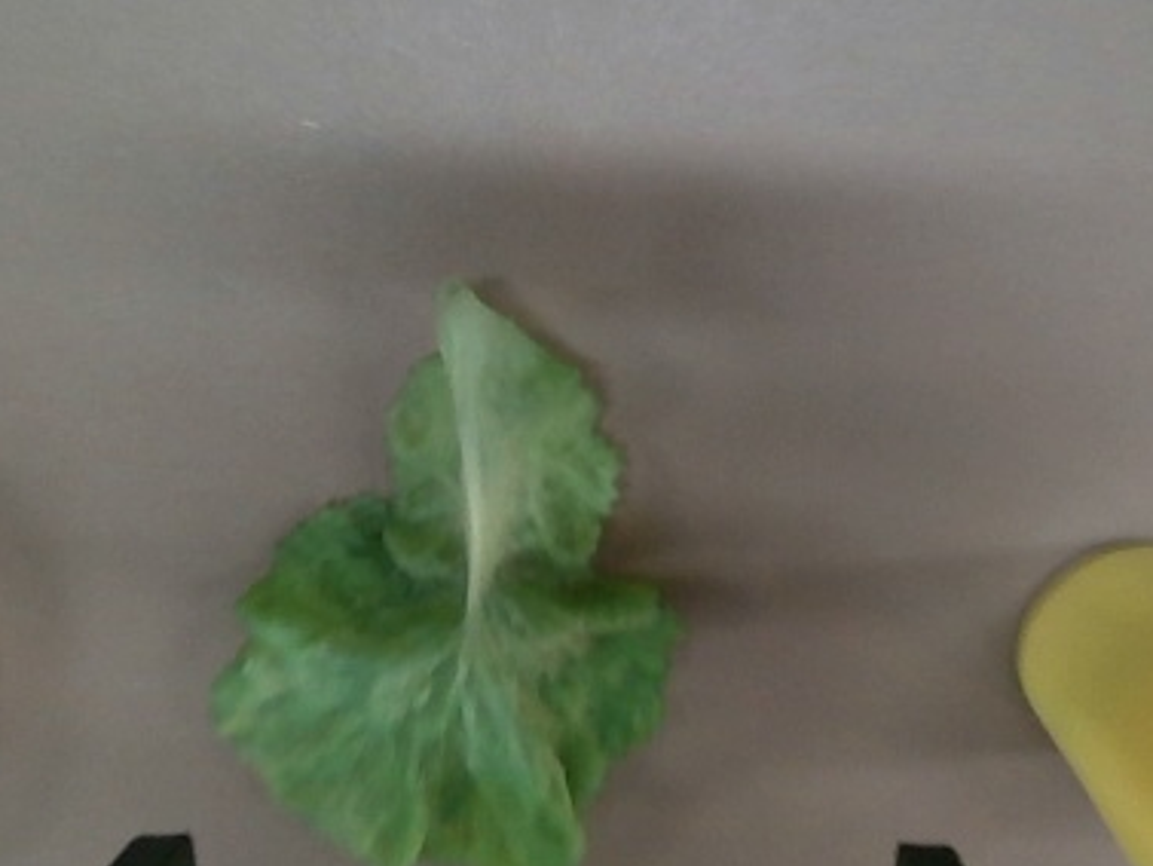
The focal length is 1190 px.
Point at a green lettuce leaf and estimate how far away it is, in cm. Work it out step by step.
Pixel: (438, 680)
Edge pixels: (318, 512), (649, 731)
Size in pixels = √((649 − 318)² + (731 − 512)²) = 397 px
Real size ≈ 11.0 cm
Depth = focal length × real size / size in pixels = 1190 × 11.0 / 397 = 33.0 cm
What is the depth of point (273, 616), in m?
0.311
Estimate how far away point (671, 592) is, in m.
0.326
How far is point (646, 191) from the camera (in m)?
0.294
